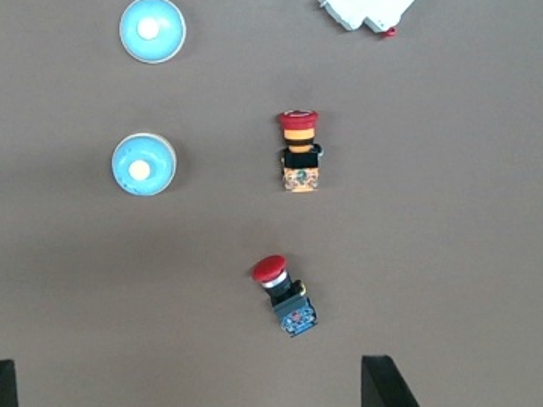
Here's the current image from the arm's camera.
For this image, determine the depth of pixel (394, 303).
About 64.1 cm.

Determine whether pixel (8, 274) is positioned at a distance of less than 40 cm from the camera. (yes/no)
No

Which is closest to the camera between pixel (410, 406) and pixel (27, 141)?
Pixel (410, 406), I think.

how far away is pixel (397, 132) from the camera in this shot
Roughly 59.5 cm.

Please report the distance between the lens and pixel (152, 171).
I'd say 55.6 cm.

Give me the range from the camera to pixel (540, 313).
That's 65.2 cm.

